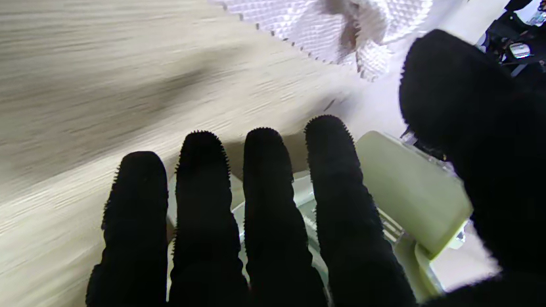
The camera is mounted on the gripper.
<question>Find the distance between the surface at [343, 88] and the surface at [96, 221].
[A] 0.143 meters
[B] 0.482 meters
[C] 0.885 meters
[D] 0.262 meters</question>
<answer>[D]</answer>
<question>what depth is the surface at [98, 218] at
[A] 0.030 meters
[B] 0.056 meters
[C] 0.202 meters
[D] 0.106 meters</question>
<answer>[C]</answer>
<question>Is distance camera to the surface at [254, 26] smaller than 0.26 meters?
[A] No
[B] Yes</question>
<answer>[B]</answer>
<question>Given the surface at [186, 126] and the surface at [30, 76], return the one closer to the camera.
[A] the surface at [186, 126]
[B] the surface at [30, 76]</question>
<answer>[B]</answer>
<question>From the surface at [254, 26], how far is the surface at [83, 31]?
[A] 0.090 meters
[B] 0.024 meters
[C] 0.047 meters
[D] 0.171 meters</question>
<answer>[A]</answer>
